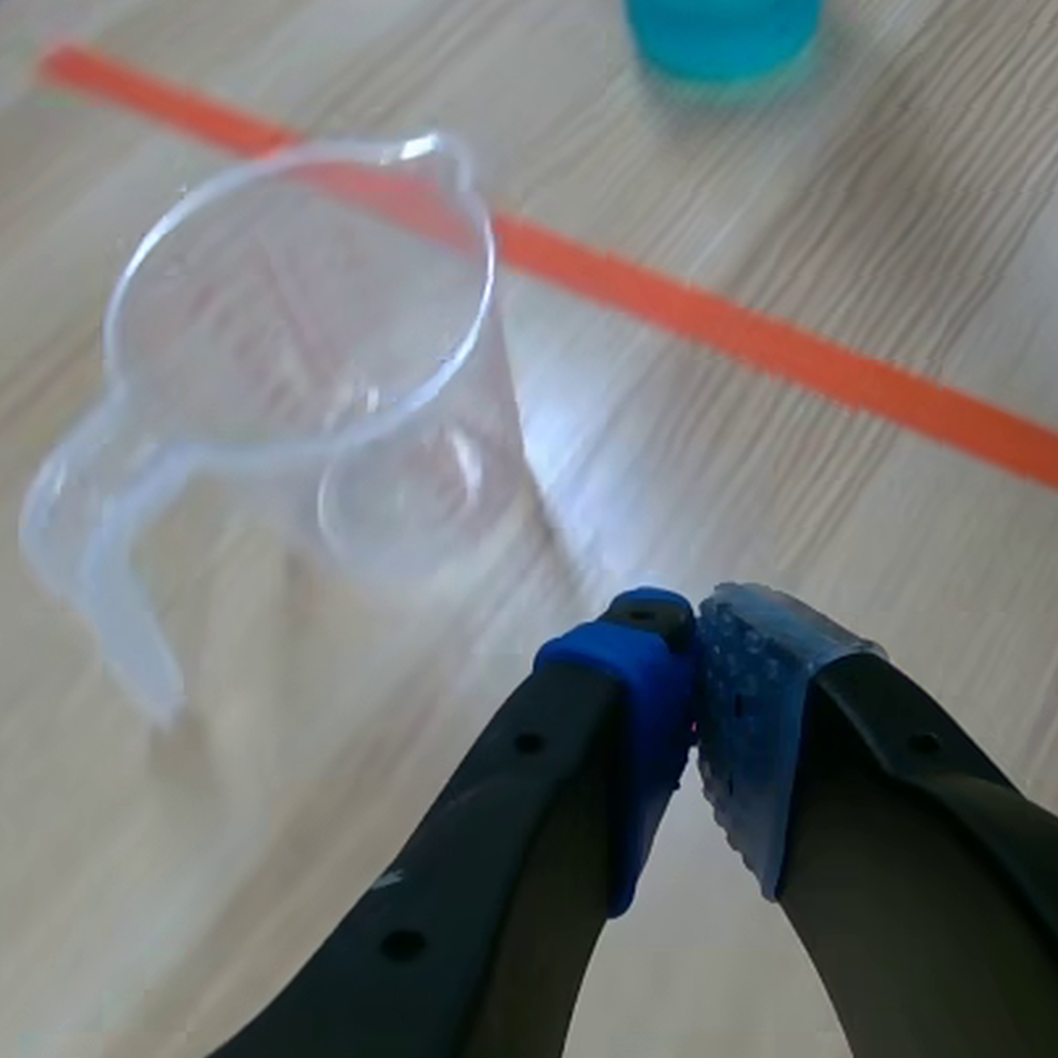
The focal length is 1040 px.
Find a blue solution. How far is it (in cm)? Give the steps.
Pixel: (720, 6)
Edges: (628, 10), (820, 10)
Apparent size = 820 - 628 = 192 px
Real size ≈ 7.1 cm
Distance = focal length · real size / apparent size = 1040 · 7.1 / 192 = 38.5 cm
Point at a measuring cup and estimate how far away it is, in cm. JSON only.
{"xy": [305, 353], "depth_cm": 30.7}
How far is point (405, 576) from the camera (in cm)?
29.5
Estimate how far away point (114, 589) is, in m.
0.30
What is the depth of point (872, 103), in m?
0.37
